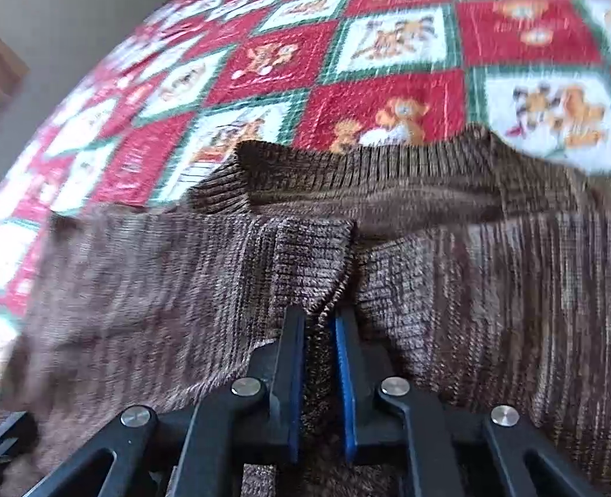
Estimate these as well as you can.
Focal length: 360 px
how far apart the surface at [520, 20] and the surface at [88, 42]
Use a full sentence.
The surface at [520, 20] and the surface at [88, 42] are 177.2 centimetres apart.
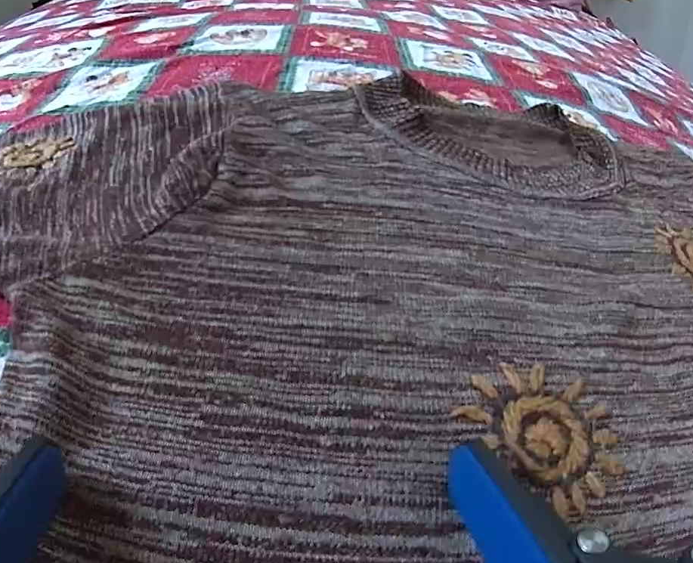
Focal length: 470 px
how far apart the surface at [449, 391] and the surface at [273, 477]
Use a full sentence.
The surface at [449, 391] and the surface at [273, 477] are 5.8 centimetres apart.
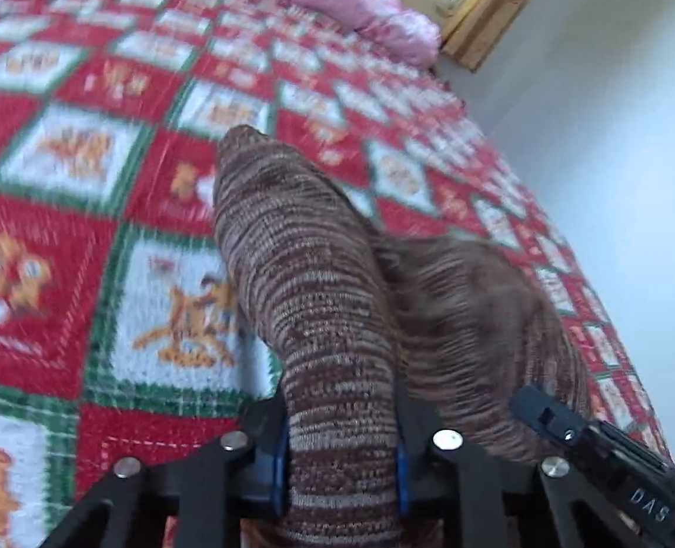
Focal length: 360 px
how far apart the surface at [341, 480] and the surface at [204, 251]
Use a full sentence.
The surface at [341, 480] and the surface at [204, 251] are 14.2 centimetres apart.
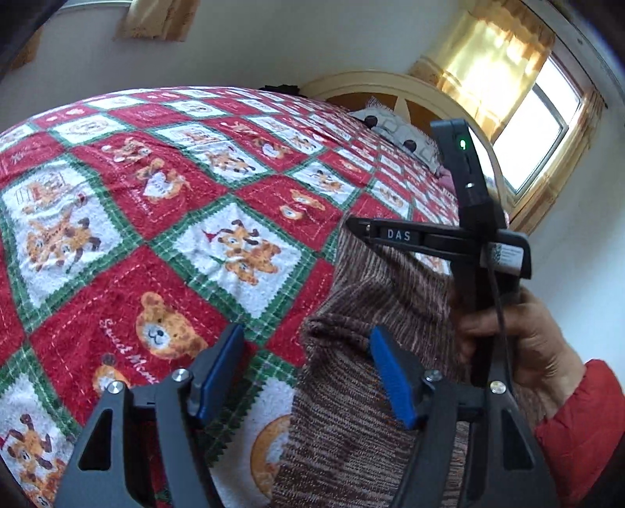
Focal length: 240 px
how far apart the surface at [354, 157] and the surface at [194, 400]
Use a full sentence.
The surface at [354, 157] and the surface at [194, 400] are 48.7 centimetres apart.
